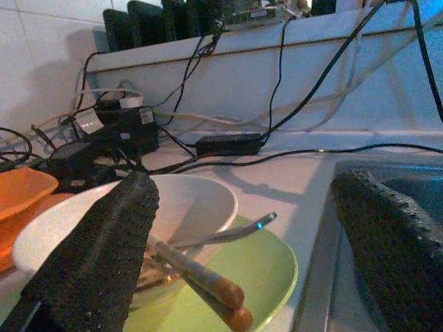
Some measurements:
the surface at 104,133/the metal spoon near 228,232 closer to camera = metal spoon near 228,232
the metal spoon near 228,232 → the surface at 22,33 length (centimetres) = 69.1
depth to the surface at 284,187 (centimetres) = 39.5
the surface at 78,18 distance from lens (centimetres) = 70.9
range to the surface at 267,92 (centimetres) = 52.6
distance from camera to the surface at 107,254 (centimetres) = 6.5
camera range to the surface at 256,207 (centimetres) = 34.9
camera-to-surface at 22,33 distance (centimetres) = 60.0
